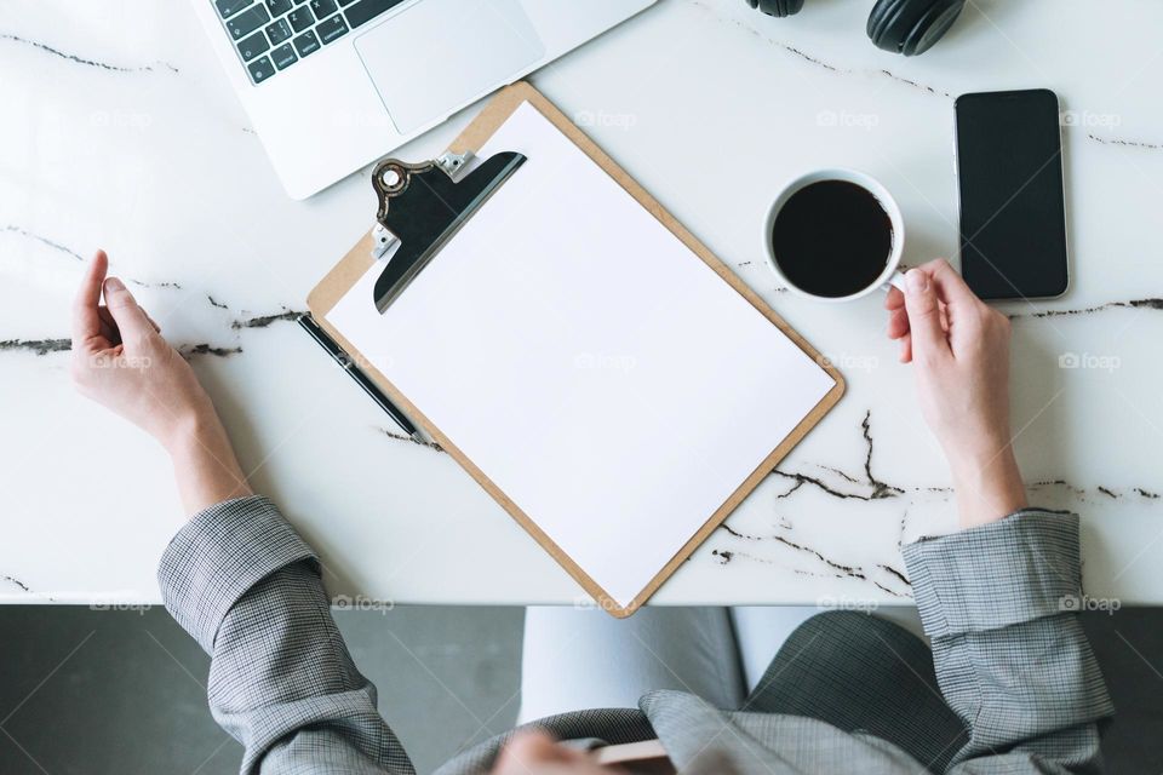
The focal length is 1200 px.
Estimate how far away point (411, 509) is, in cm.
84.6
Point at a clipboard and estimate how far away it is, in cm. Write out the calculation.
Position in the image: (450, 446)
Edge pixels: (381, 166), (729, 511)
Size in the image = sqrt((729 - 381)**2 + (511 - 166)**2) = 490 px
Real size ~ 34.7 cm
Distance = focal length * real size / size in the image = 1200 * 34.7 / 490 = 85.0 cm
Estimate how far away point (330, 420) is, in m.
0.856
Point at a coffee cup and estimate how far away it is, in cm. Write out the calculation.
Position in the image: (835, 236)
Edge pixels: (766, 222), (903, 250)
Size in the image = sqrt((903 - 766)**2 + (250 - 222)**2) = 140 px
Real size ~ 9.3 cm
Distance = focal length * real size / size in the image = 1200 * 9.3 / 140 = 79.7 cm
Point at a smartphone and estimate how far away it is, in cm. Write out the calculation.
Position in the image: (1012, 195)
Edge pixels: (1007, 93), (1017, 297)
Size in the image = sqrt((1017 - 1007)**2 + (297 - 93)**2) = 204 px
Real size ~ 13.9 cm
Distance = focal length * real size / size in the image = 1200 * 13.9 / 204 = 81.8 cm
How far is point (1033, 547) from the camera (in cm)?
79.3
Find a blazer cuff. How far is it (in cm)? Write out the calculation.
Position in the image: (997, 573)
Edge pixels: (914, 593), (1078, 552)
Size in the image = sqrt((1078 - 914)**2 + (593 - 552)**2) = 169 px
Real size ~ 11.3 cm
Distance = focal length * real size / size in the image = 1200 * 11.3 / 169 = 80.2 cm
